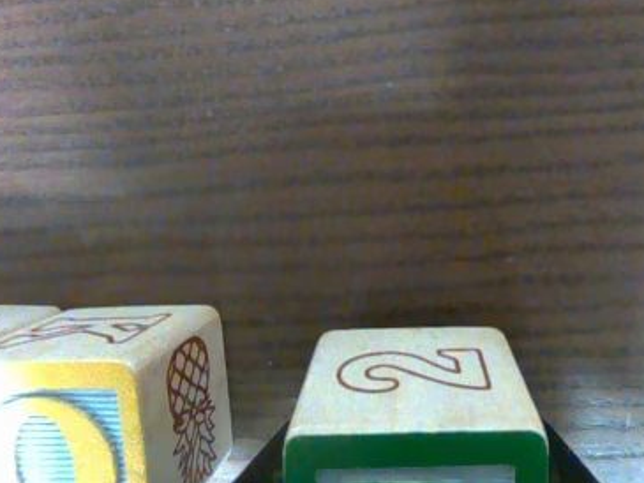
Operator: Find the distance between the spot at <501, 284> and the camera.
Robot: 9.5 cm
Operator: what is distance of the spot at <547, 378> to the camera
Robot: 9.6 cm
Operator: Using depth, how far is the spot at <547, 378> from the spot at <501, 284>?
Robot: 1.9 cm
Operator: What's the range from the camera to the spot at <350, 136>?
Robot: 9.7 cm
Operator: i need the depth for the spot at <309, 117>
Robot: 9.8 cm
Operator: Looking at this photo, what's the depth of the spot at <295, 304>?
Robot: 10.3 cm
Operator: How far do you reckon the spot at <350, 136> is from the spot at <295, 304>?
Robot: 3.1 cm
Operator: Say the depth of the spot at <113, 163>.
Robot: 10.6 cm
